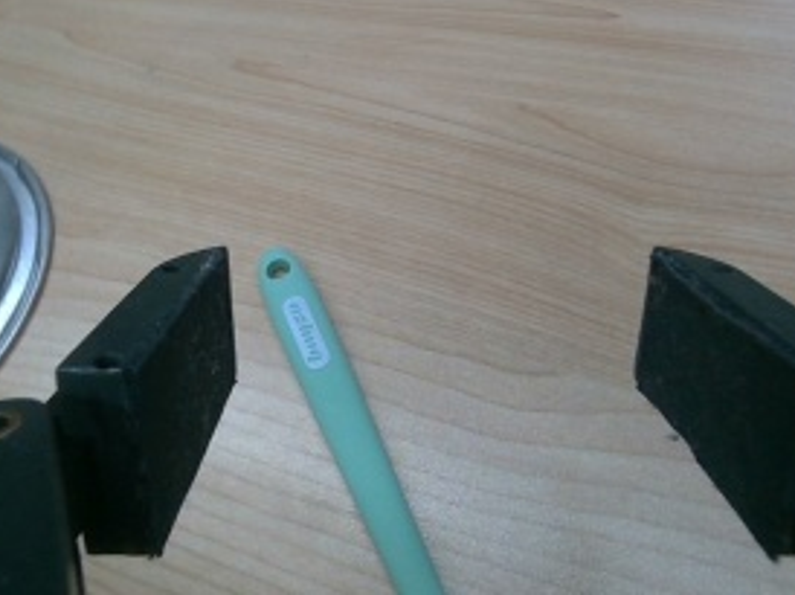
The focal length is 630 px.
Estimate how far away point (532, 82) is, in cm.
23.1
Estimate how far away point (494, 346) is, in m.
0.175
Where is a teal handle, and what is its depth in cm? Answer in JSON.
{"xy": [306, 332], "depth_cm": 17.7}
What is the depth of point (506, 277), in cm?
18.7
